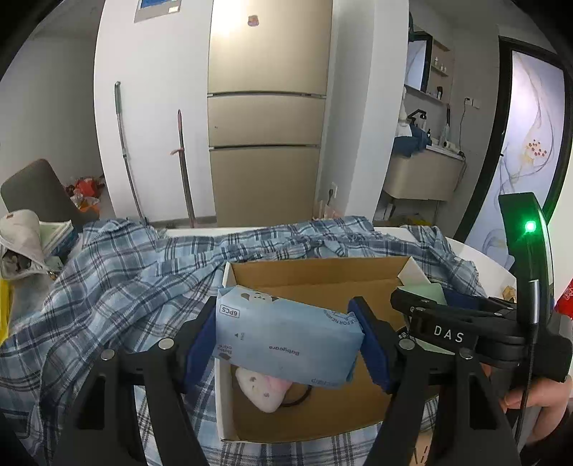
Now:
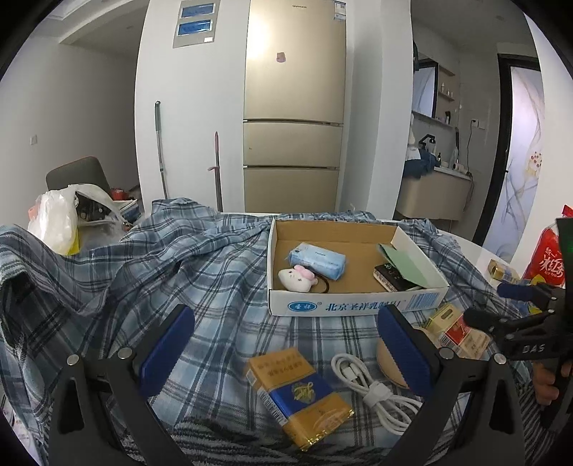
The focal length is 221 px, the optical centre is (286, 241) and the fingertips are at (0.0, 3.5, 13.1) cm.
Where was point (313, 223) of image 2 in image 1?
[288, 263]
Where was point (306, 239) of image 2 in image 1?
[277, 283]
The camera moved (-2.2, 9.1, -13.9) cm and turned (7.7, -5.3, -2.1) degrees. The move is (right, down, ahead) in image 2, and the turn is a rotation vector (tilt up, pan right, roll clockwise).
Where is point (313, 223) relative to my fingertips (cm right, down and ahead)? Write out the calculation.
Match in image 1: (288, 263)
Lens distortion: small
Without the rotation = (288, 263) rotated by (-7.7, 5.3, 2.1) degrees = (307, 294)
Disparity in y = 294 - 223 = 71 px
Pixels from centre = 294 - 241 = 53 px
Depth = (focal length · move down - pixels from centre · move ahead) / disparity = (221 · 9.1 - 53 · (-13.9)) / 71 = (2011.1 - (-736.7)) / 71 = 2747.8 / 71 = 38.7 cm
Right of the camera = (x - centre x) · depth / focal length = (313 - 286) · 38.7 / 221 = 4.7 cm
Down from the camera = (y - centre y) · depth / focal length = (223 - 241) · 38.7 / 221 = -3.2 cm
Offset = (right, down, depth) - fingertips = (4.7, -3.2, 38.7) - (0.0, 3.5, 13.1) = (4.7, -6.7, 25.6) cm
Would closing now pinch that exact spot? no
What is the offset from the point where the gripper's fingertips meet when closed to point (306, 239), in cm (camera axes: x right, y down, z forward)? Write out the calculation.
Match in image 1: (277, 283)
Lens distortion: small
Without the rotation = (277, 283) rotated by (-7.7, 5.3, 2.1) degrees = (295, 315)
Disparity in y = 315 - 239 = 76 px
Pixels from centre = 315 - 241 = 74 px
Depth = (focal length · move down - pixels from centre · move ahead) / disparity = (221 · 9.1 - 74 · (-13.9)) / 76 = (2011.1 - (-1028.6)) / 76 = 3039.7 / 76 = 40.0 cm
Right of the camera ≈ 3.5 cm
Down from the camera ≈ -0.5 cm
Offset = (right, down, depth) - fingertips = (3.5, -0.5, 40.0) - (0.0, 3.5, 13.1) = (3.5, -4.0, 26.9) cm
Would closing now pinch that exact spot? no
